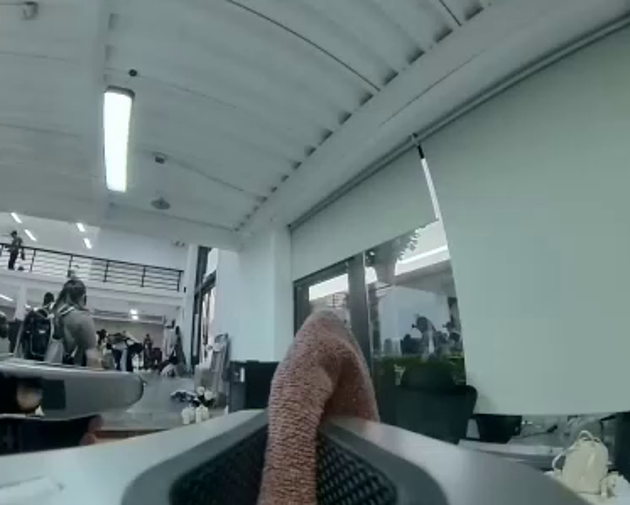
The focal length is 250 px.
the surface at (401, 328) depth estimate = 176.5 cm
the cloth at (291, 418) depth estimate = 8.4 cm
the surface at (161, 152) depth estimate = 219.9 cm
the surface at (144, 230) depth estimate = 303.6 cm
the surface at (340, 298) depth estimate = 236.1 cm
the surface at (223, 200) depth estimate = 309.5 cm
